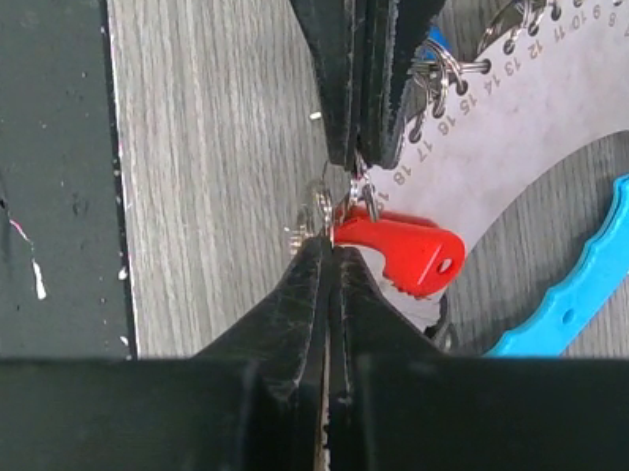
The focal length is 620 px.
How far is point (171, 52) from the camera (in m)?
0.226
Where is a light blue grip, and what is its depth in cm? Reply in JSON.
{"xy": [571, 302], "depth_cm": 22.1}
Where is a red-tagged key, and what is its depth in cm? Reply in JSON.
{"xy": [424, 255], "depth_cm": 16.6}
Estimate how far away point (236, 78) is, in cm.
22.7
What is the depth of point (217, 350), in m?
0.085
